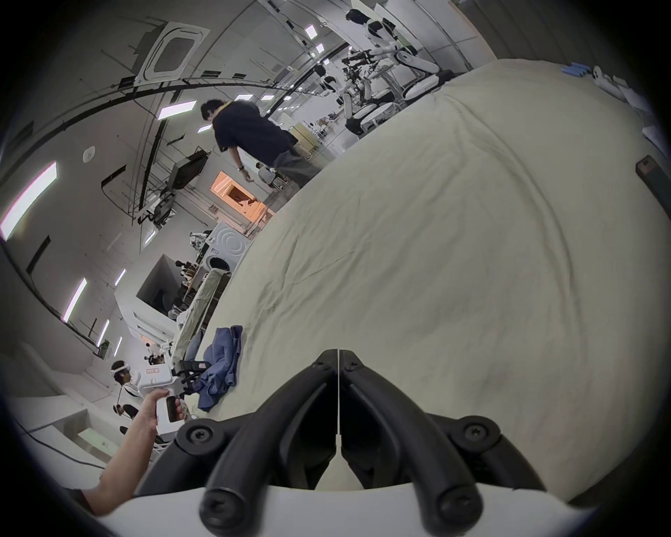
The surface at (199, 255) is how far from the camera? 2.568 m
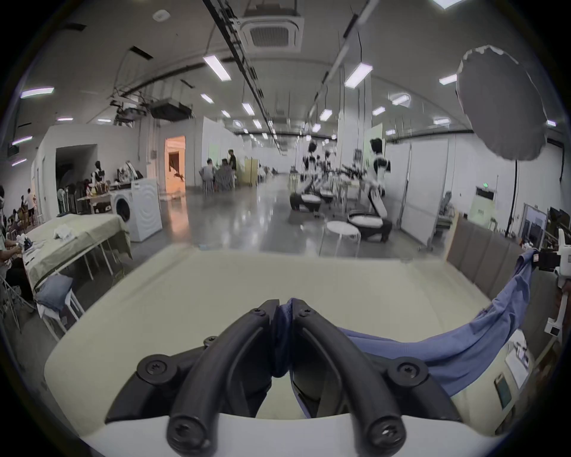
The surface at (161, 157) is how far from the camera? 5.686 m
